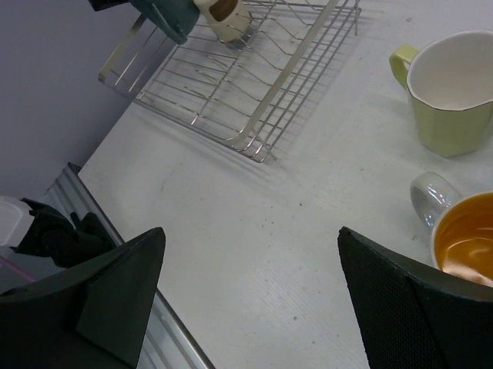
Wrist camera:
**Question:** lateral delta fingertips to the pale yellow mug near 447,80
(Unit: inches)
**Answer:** The left/right gap between the gripper fingers and the pale yellow mug near 447,80 measures 7.6 in to the right.

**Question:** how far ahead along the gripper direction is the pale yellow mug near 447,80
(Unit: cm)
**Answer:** To be level with the pale yellow mug near 447,80, the gripper must still advance 18.8 cm.

